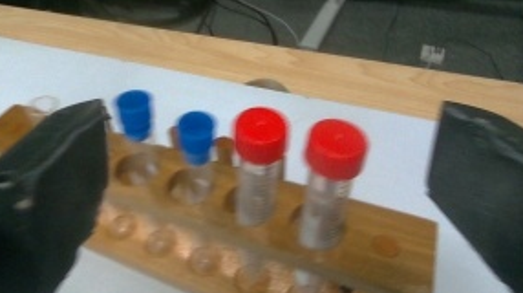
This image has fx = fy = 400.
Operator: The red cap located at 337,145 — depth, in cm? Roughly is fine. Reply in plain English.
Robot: Seen from the camera, the red cap located at 337,145 lies at a depth of 13 cm.
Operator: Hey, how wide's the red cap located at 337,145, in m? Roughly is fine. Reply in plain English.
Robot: Edge to edge, the red cap located at 337,145 spans 0.02 m.
